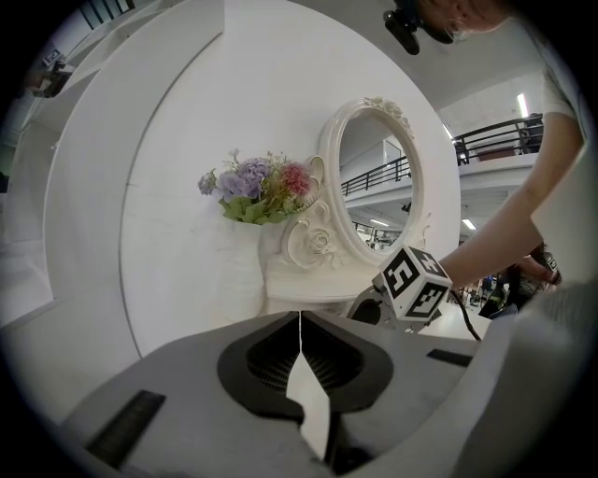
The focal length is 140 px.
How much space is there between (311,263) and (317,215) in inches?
5.28

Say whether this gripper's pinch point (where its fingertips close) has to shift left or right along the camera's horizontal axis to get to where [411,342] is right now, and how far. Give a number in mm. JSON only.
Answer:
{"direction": "right", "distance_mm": 46}

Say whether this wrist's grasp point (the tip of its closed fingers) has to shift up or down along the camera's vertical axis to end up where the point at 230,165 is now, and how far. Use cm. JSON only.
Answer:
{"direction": "up", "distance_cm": 17.8}

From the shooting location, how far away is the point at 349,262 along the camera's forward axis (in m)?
0.423

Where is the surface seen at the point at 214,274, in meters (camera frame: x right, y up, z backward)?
(-0.235, -0.098, -0.348)

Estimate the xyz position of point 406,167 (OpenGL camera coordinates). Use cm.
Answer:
(51.3, 34.6, -53.6)

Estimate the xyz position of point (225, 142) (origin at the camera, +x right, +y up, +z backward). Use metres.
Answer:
(-0.210, 0.277, -0.327)

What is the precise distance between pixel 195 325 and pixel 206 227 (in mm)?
302

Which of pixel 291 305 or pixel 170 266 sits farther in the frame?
pixel 170 266

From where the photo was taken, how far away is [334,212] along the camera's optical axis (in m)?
0.381

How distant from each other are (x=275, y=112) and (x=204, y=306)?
62.9 cm

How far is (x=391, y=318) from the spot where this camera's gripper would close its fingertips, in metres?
0.158

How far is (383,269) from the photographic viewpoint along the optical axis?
0.653 feet

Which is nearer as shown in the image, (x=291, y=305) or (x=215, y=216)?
(x=291, y=305)

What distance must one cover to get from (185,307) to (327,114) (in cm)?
77.9

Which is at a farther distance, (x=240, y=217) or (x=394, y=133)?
(x=394, y=133)

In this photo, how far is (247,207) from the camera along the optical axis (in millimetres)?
228

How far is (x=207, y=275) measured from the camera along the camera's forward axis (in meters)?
0.343

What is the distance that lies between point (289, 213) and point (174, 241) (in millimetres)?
331

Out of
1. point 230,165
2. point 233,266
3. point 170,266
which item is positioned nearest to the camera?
point 230,165

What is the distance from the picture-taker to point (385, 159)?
1.622 feet

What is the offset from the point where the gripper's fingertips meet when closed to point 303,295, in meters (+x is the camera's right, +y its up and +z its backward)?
(-0.001, -0.053, -0.146)

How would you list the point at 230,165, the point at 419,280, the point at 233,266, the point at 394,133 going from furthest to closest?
the point at 394,133 → the point at 233,266 → the point at 230,165 → the point at 419,280

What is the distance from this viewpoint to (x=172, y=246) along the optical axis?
310 mm

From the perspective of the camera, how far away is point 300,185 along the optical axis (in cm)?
23.8

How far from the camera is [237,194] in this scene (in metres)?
0.204

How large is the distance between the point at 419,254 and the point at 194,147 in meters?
0.558
